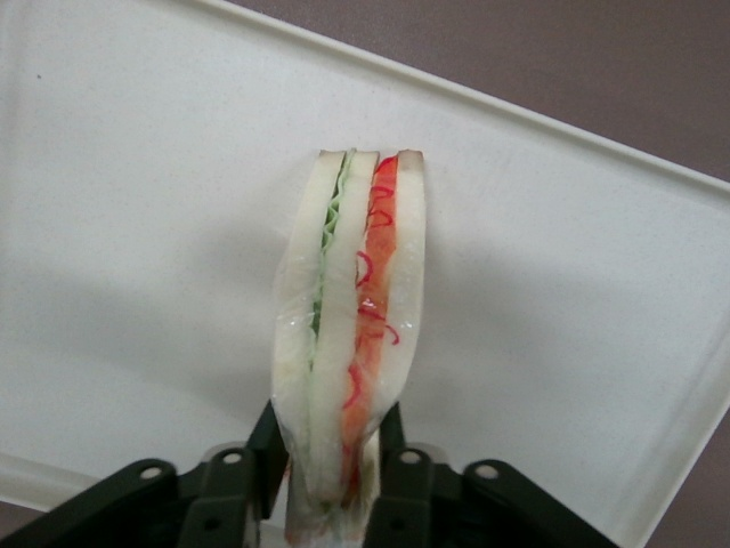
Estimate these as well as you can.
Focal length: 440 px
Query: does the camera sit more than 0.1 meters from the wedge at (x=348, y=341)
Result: yes
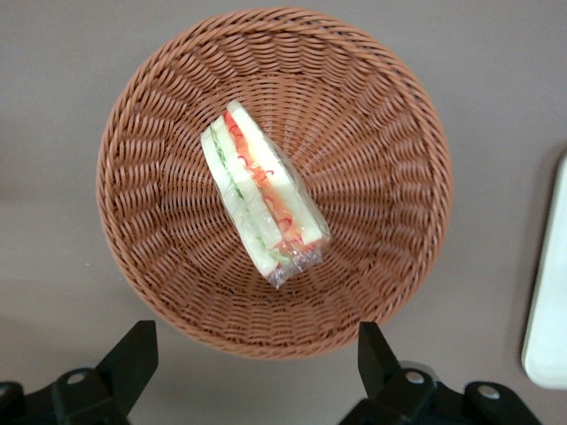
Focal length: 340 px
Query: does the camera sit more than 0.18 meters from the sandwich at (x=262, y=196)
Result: yes
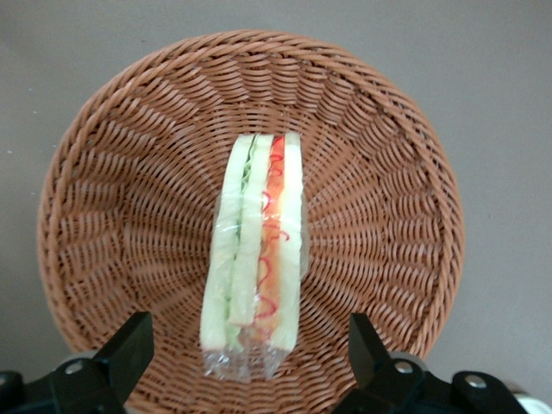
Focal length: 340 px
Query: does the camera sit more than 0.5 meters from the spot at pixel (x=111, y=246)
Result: no
